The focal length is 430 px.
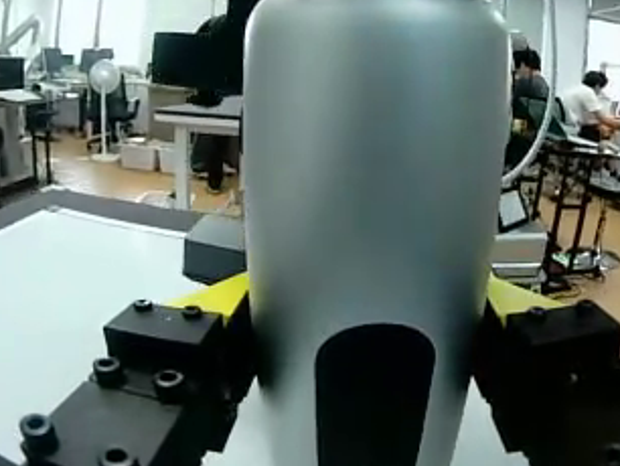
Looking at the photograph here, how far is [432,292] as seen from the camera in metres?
0.079

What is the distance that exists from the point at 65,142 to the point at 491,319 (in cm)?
543.3

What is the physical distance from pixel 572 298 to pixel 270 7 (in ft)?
7.174

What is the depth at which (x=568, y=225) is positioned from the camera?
2649 mm

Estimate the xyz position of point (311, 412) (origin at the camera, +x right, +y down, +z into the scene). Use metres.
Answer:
(-0.001, 0.041, 0.091)

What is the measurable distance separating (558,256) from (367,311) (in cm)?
248.1

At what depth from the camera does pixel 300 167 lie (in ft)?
0.243

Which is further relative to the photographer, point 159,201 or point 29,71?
point 29,71

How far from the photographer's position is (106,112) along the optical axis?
403.1 centimetres

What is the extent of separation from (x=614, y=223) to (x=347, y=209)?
3.521 meters

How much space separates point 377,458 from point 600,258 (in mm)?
2689

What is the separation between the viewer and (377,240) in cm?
7.4

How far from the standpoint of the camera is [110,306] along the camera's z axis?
0.352 metres

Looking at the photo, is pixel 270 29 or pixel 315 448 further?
pixel 315 448

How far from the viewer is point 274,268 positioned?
0.085m

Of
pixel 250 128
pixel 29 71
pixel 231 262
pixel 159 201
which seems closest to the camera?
pixel 250 128

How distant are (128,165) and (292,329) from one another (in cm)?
402.0

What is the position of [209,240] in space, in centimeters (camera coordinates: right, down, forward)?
(-5.9, 0.6, 25.0)

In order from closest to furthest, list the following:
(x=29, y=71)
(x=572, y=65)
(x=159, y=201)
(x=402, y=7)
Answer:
(x=402, y=7)
(x=159, y=201)
(x=29, y=71)
(x=572, y=65)

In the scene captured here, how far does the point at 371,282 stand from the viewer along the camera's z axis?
7.7 cm

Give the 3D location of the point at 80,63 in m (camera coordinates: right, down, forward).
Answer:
(-3.303, -2.102, 5.042)

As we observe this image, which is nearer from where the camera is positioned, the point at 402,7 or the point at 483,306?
the point at 402,7

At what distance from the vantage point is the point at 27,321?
30.3cm
